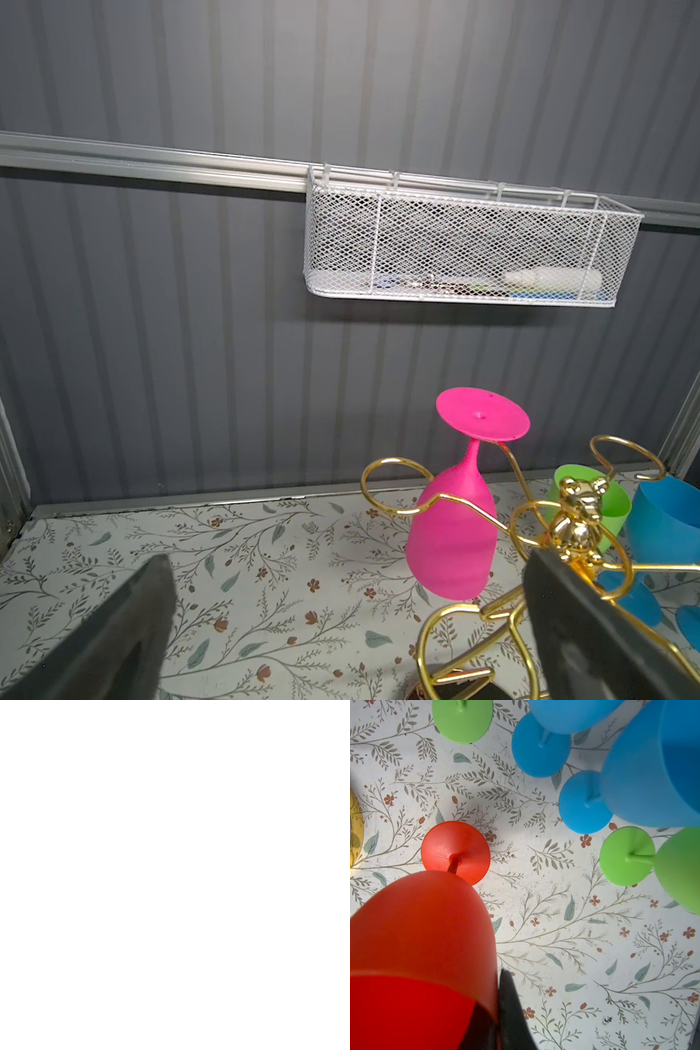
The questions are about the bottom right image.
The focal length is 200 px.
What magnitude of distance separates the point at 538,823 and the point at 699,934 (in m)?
0.275

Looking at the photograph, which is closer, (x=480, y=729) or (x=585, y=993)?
(x=480, y=729)

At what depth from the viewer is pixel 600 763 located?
266 millimetres

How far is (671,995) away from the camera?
1.077 feet

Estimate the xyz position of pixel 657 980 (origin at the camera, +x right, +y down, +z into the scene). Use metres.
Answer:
(0.191, 0.145, 0.322)

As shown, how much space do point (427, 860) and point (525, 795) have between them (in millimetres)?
147

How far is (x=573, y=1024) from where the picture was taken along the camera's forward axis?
31.3 cm

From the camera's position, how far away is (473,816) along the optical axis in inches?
9.85

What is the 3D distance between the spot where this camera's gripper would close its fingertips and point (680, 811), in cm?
12.5

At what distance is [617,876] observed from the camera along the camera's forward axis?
289 millimetres

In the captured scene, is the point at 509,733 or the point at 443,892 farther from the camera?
the point at 509,733

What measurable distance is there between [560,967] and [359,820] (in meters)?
0.333

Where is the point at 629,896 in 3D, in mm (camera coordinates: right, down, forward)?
(142, 28, 297)

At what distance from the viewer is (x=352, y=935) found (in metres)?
0.058

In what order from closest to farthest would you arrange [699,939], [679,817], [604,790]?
[679,817] < [604,790] < [699,939]

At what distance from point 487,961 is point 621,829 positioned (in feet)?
0.864

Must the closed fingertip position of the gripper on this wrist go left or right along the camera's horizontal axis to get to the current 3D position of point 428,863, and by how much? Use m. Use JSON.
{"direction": "left", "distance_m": 0.083}

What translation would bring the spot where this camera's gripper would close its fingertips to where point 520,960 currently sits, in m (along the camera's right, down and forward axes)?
(0.005, 0.067, 0.193)

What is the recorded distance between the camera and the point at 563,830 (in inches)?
10.65

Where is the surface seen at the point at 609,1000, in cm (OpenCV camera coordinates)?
(12.2, 17.5, 31.6)

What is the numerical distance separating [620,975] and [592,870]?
152 millimetres

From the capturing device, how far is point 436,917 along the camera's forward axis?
7.2 cm

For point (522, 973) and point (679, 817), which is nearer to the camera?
point (679, 817)

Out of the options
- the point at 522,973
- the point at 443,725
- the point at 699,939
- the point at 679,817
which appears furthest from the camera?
the point at 699,939

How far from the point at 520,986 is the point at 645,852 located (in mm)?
246

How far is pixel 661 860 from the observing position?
7.46 inches

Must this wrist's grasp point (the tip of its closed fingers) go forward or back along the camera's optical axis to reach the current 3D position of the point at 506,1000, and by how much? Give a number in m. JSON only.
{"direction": "back", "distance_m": 0.021}
